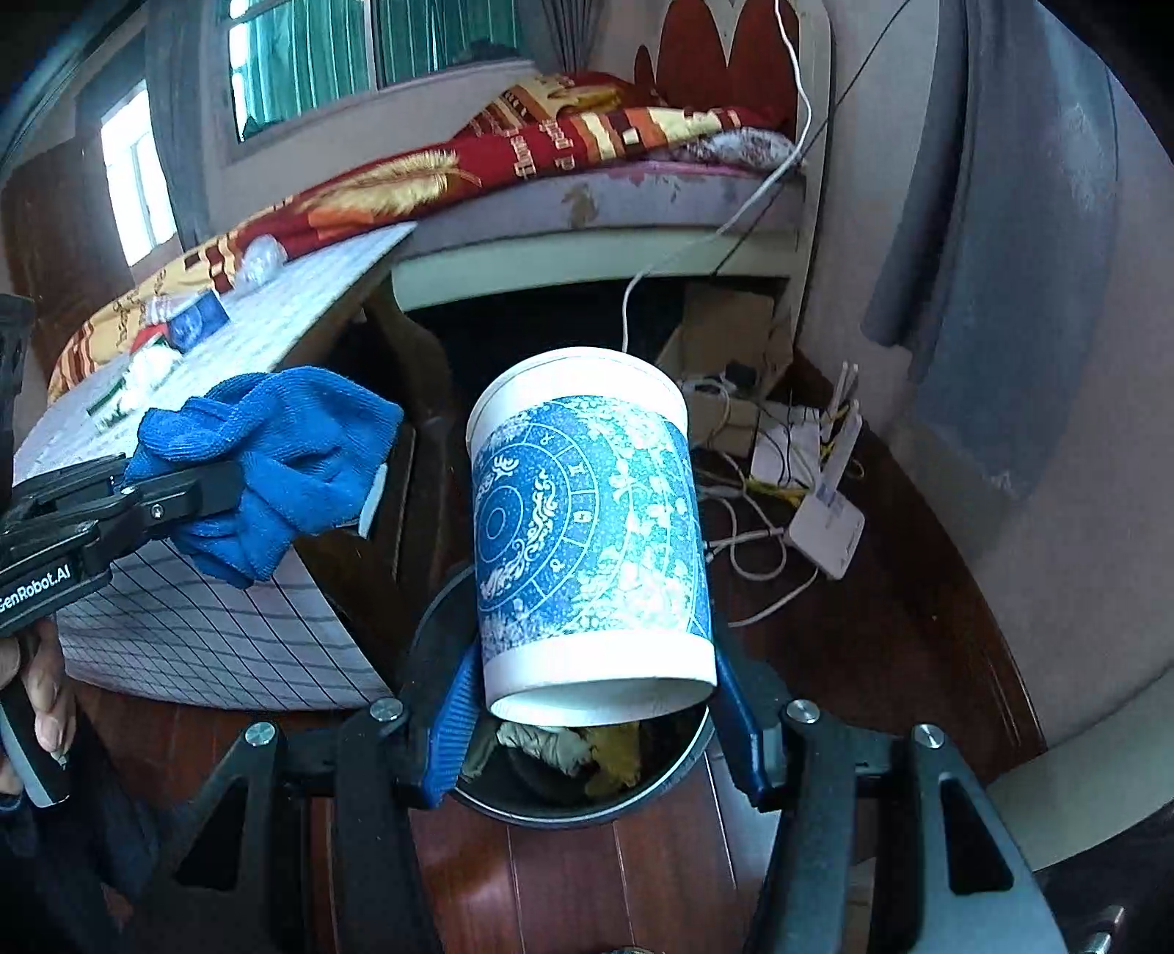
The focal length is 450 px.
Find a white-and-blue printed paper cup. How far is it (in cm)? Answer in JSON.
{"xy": [587, 529], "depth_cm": 9.1}
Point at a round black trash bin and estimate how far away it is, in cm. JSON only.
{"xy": [660, 789], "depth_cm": 23.6}
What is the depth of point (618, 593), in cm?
8.4
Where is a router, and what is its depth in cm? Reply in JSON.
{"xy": [829, 521], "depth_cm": 61.9}
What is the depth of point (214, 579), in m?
0.266
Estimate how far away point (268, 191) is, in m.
1.337
